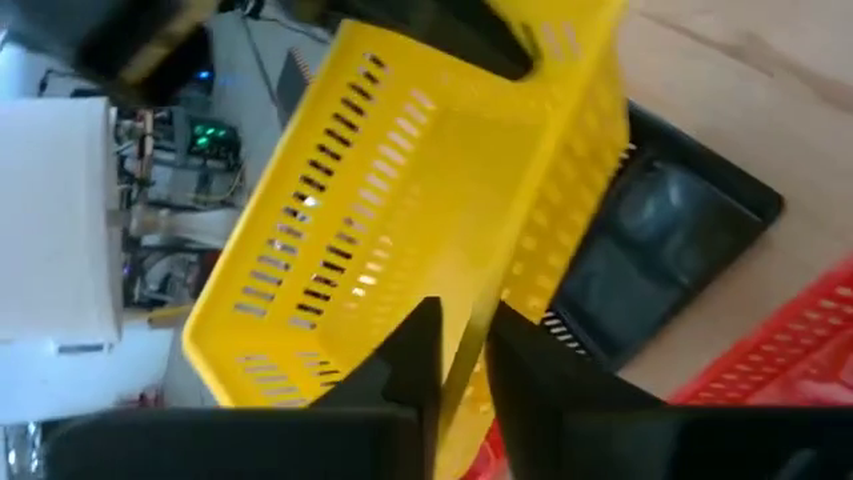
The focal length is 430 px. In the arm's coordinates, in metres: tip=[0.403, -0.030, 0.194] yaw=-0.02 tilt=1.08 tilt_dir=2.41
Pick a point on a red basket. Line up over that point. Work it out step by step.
Red basket: pixel (787, 367)
Spot straight below the gripper: (760, 337)
Offset right in the picture: about 0.011 m
Offset up in the picture: about -0.014 m
Picture right, in the arm's axes = (cos(yaw), sin(yaw)) = (cos(-0.02), sin(-0.02)) = (1.000, -0.020)
Picture up, in the arm's axes = (-sin(yaw), cos(yaw)) = (0.020, 1.000)
Move = offset right * picture right + offset up * picture up = 0.011 * (1.000, -0.020) + (-0.014) * (0.020, 1.000) = (0.011, -0.014) m
New position = tip + move = (0.403, -0.030) + (0.011, -0.014) = (0.414, -0.044) m
Length of the move = sqrt(0.011^2 + (-0.014)^2) = 0.018 m
Lined up before moving (within 0.02 m)? 0.018 < 0.02, so yes
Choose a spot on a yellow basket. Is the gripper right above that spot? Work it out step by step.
Yellow basket: pixel (443, 167)
Spot straight below the gripper: (760, 337)
Offset right in the picture: about -0.060 m
Offset up in the picture: about 0.075 m
Picture right, in the arm's axes = (cos(yaw), sin(yaw)) = (cos(-0.02), sin(-0.02)) = (1.000, -0.020)
Picture up, in the arm's axes = (-sin(yaw), cos(yaw)) = (0.020, 1.000)
Move = offset right * picture right + offset up * picture up = -0.060 * (1.000, -0.020) + 0.075 * (0.020, 1.000) = (-0.058, 0.076) m
New position = tip + move = (0.403, -0.030) + (-0.058, 0.076) = (0.345, 0.046) m
Length of the move = sqrt((-0.058)^2 + 0.076^2) = 0.096 m
Lined up (within 0.02 m)? 0.096 >= 0.02, so no
